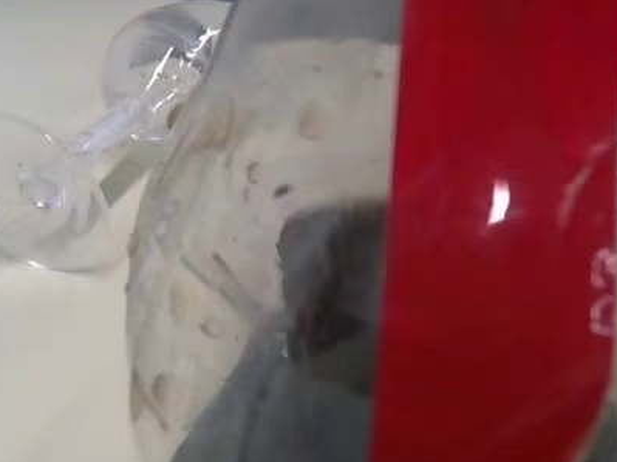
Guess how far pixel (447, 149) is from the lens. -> 123 mm
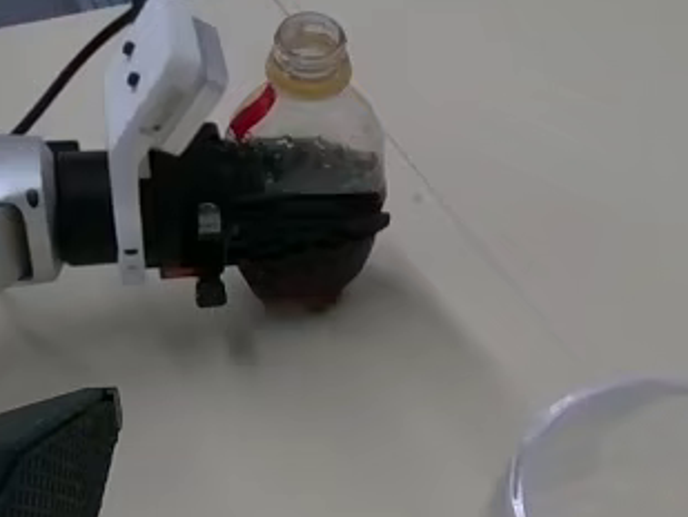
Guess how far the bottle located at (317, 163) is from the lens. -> 375 mm
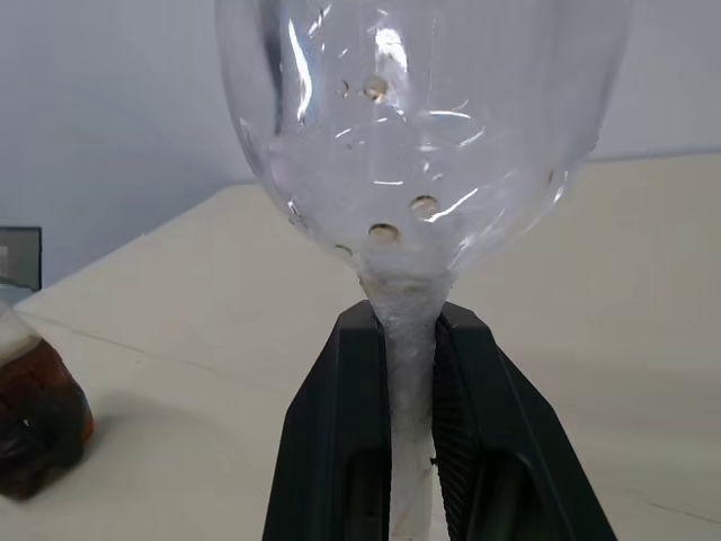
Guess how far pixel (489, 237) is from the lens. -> 79 mm
